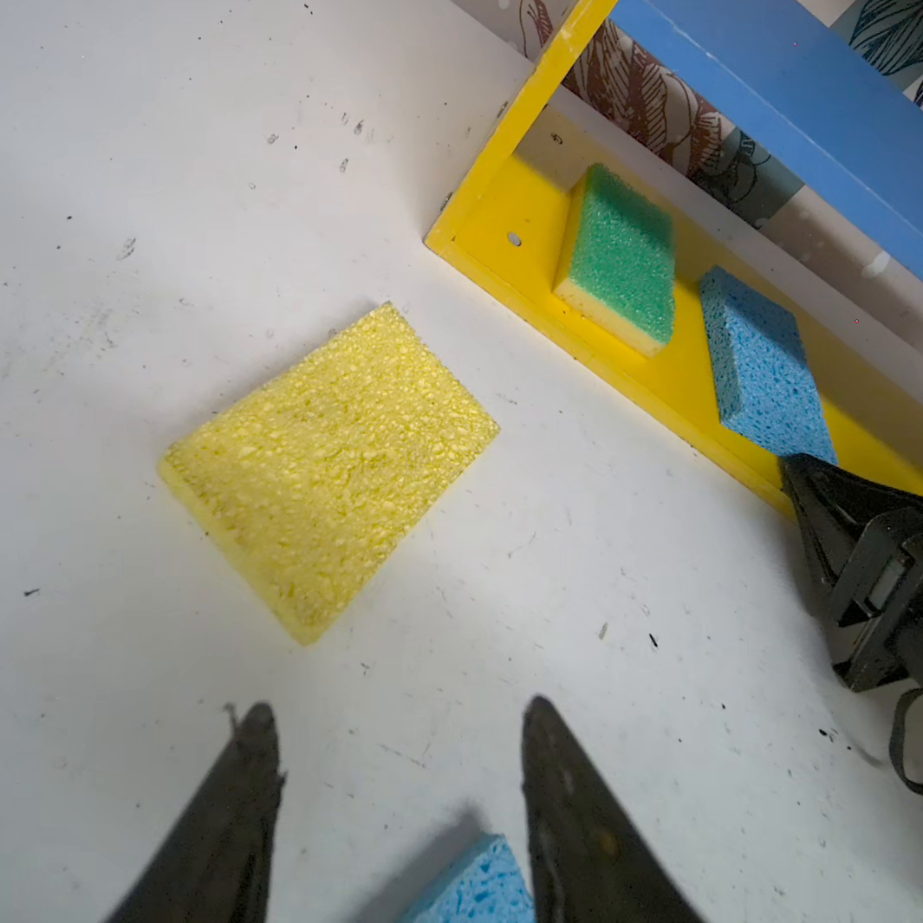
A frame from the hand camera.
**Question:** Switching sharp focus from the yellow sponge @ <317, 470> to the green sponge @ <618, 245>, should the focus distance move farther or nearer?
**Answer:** farther

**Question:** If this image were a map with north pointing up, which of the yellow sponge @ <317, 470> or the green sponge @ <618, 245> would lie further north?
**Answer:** the green sponge

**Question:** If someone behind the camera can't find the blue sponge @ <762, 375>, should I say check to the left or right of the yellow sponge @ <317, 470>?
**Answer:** right

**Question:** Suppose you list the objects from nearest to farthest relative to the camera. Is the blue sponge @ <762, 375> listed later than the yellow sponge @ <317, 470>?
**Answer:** yes

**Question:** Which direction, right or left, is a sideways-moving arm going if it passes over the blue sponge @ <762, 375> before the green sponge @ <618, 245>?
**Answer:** left

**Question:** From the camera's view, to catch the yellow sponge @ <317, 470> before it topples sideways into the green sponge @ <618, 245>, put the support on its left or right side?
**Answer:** right

